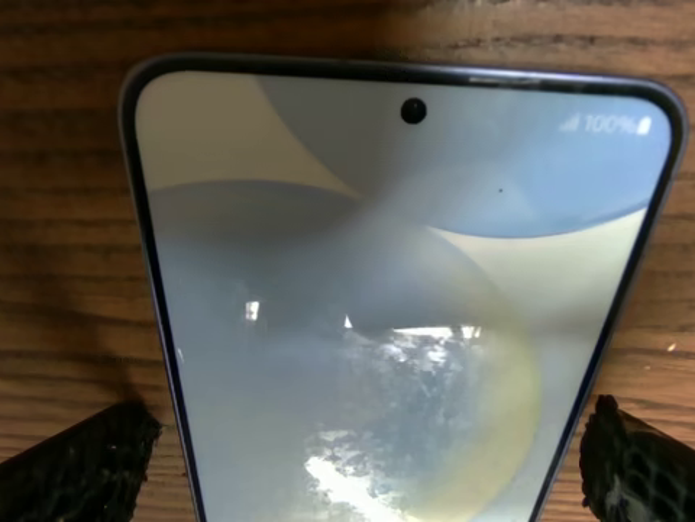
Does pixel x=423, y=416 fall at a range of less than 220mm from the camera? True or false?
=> True
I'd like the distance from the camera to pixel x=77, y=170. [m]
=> 0.073
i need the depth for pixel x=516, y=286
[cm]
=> 7.5
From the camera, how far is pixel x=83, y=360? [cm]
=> 9.1
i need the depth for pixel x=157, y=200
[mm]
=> 73
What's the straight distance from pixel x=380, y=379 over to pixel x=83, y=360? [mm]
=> 56
